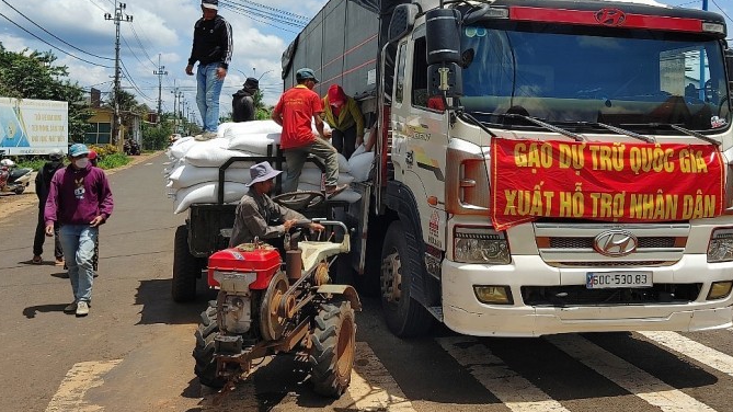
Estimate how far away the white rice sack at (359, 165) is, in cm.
735.9
